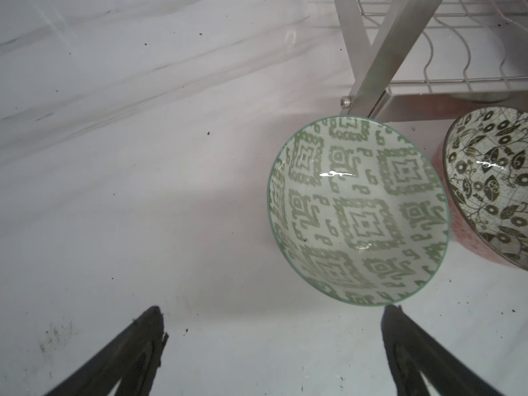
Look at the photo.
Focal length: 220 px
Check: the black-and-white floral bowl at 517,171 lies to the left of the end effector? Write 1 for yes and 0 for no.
0

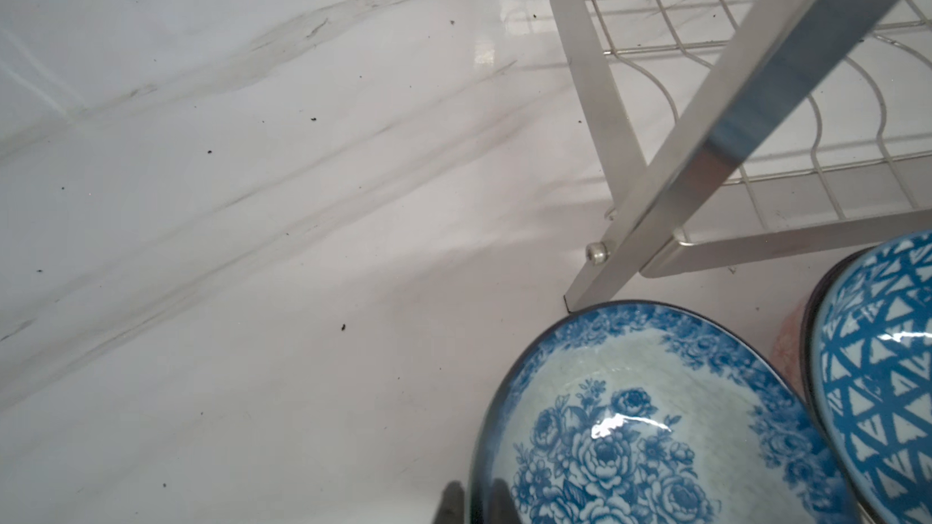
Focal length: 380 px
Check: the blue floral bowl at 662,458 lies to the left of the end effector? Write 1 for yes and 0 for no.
0

